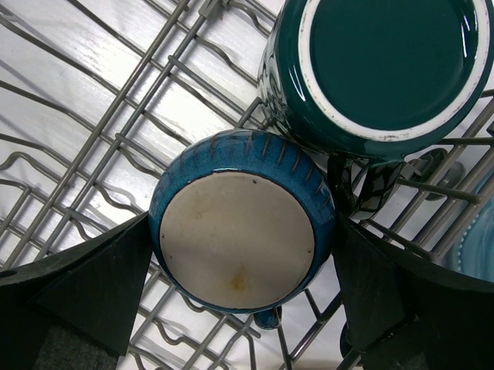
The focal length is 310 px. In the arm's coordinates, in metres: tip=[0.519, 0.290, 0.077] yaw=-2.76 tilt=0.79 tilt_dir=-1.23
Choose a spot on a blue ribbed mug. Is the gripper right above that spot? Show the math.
Blue ribbed mug: pixel (242, 210)
Spot straight below the gripper: (242, 221)
Offset right in the picture ≈ 0.000 m
Offset up in the picture ≈ 0.012 m
Picture right, in the arm's axes = (cos(yaw), sin(yaw)) = (cos(-2.76), sin(-2.76)) = (-0.928, -0.372)
Picture up, in the arm's axes = (-sin(yaw), cos(yaw)) = (0.372, -0.928)
Move = offset right * picture right + offset up * picture up = 0.000 * (-0.928, -0.372) + 0.012 * (0.372, -0.928) = (0.004, -0.011) m
New position = tip + move = (0.519, 0.290) + (0.004, -0.011) = (0.523, 0.279) m
Distance to move = sqrt(0.004^2 + (-0.011)^2) = 0.012 m
Lined up (within 0.02 m)? 0.012 < 0.02, so yes
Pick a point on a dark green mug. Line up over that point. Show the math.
Dark green mug: pixel (366, 80)
Spot straight below the gripper: (242, 221)
Offset right in the picture ≈ 0.044 m
Offset up in the picture ≈ 0.058 m
Picture right, in the arm's axes = (cos(yaw), sin(yaw)) = (cos(-2.76), sin(-2.76)) = (-0.928, -0.372)
Picture up, in the arm's axes = (-sin(yaw), cos(yaw)) = (0.372, -0.928)
Move = offset right * picture right + offset up * picture up = 0.044 * (-0.928, -0.372) + 0.058 * (0.372, -0.928) = (-0.019, -0.070) m
New position = tip + move = (0.519, 0.290) + (-0.019, -0.070) = (0.500, 0.220) m
Distance to move = sqrt((-0.019)^2 + (-0.070)^2) = 0.073 m
Lined up already (within 0.02 m)? 0.073 >= 0.02, so no
